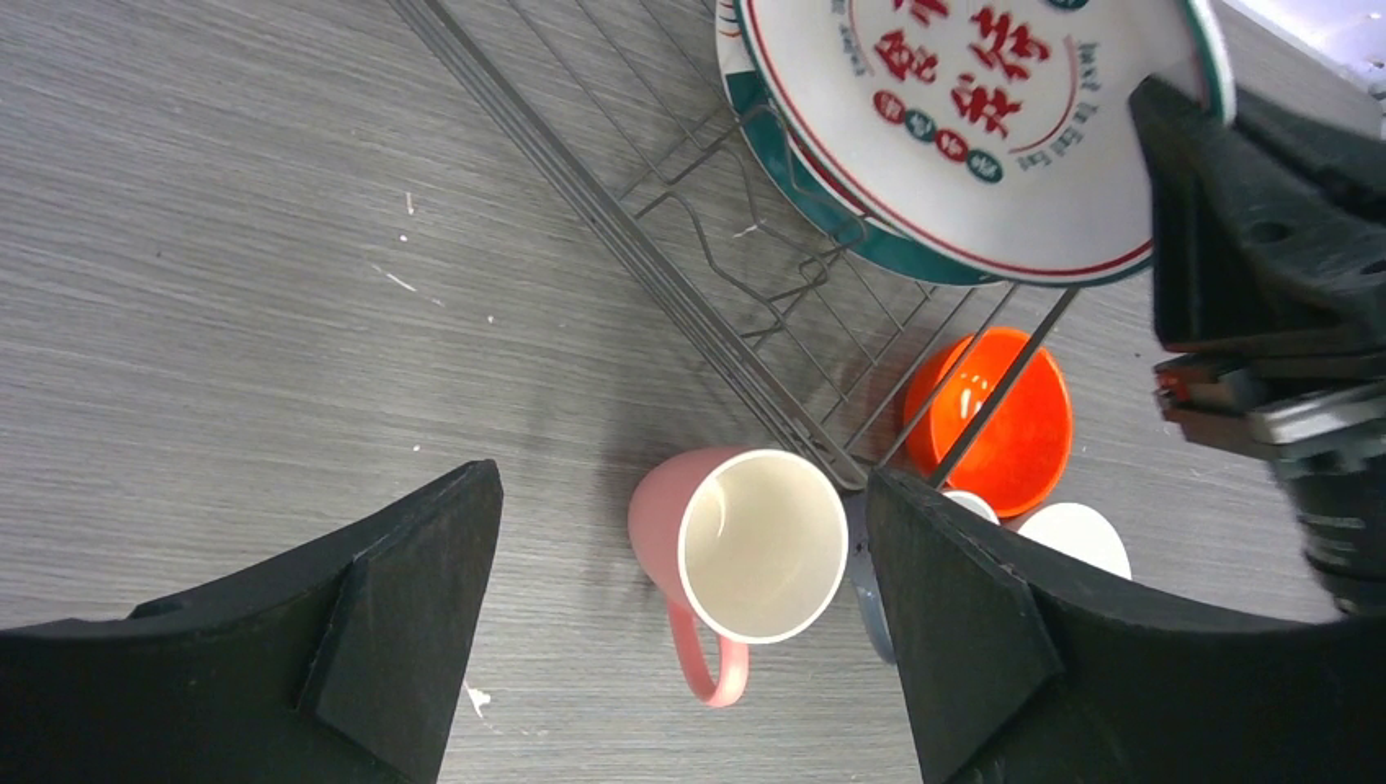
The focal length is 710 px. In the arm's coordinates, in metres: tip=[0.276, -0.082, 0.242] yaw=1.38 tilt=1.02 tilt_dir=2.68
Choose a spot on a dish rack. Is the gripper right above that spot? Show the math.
Dish rack: pixel (816, 330)
Going straight down, the gripper lands at: (504, 468)
Error right in the picture ≈ 0.184 m
Error up in the picture ≈ 0.082 m
Picture right, in the arm's axes = (cos(yaw), sin(yaw)) = (cos(1.38), sin(1.38)) = (0.190, 0.982)
Picture up, in the arm's axes = (-sin(yaw), cos(yaw)) = (-0.982, 0.190)
Move = error right * picture right + error up * picture up = 0.184 * (0.190, 0.982) + 0.082 * (-0.982, 0.190) = (-0.046, 0.196) m
Target = tip + move = (0.276, -0.082) + (-0.046, 0.196) = (0.230, 0.114) m
Length of the move = sqrt((-0.046)^2 + 0.196^2) = 0.201 m
Lined up (within 0.02 m)? 0.201 >= 0.02, so no
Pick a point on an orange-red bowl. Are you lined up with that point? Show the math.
Orange-red bowl: pixel (1012, 464)
Going straight down, the gripper lands at: (504, 468)
Error right in the picture ≈ 0.303 m
Error up in the picture ≈ 0.001 m
Picture right, in the arm's axes = (cos(yaw), sin(yaw)) = (cos(1.38), sin(1.38)) = (0.190, 0.982)
Picture up, in the arm's axes = (-sin(yaw), cos(yaw)) = (-0.982, 0.190)
Move = error right * picture right + error up * picture up = 0.303 * (0.190, 0.982) + 0.001 * (-0.982, 0.190) = (0.057, 0.298) m
Target = tip + move = (0.276, -0.082) + (0.057, 0.298) = (0.333, 0.216) m
Length of the move = sqrt(0.057^2 + 0.298^2) = 0.303 m
Lined up (within 0.02 m)? 0.303 >= 0.02, so no
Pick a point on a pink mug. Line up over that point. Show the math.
Pink mug: pixel (737, 518)
Going straight down, the gripper lands at: (504, 468)
Error right in the picture ≈ 0.121 m
Error up in the picture ≈ -0.027 m
Picture right, in the arm's axes = (cos(yaw), sin(yaw)) = (cos(1.38), sin(1.38)) = (0.190, 0.982)
Picture up, in the arm's axes = (-sin(yaw), cos(yaw)) = (-0.982, 0.190)
Move = error right * picture right + error up * picture up = 0.121 * (0.190, 0.982) + (-0.027) * (-0.982, 0.190) = (0.050, 0.114) m
Target = tip + move = (0.276, -0.082) + (0.050, 0.114) = (0.326, 0.032) m
Length of the move = sqrt(0.050^2 + 0.114^2) = 0.124 m
Already lined up (within 0.02 m)? 0.124 >= 0.02, so no
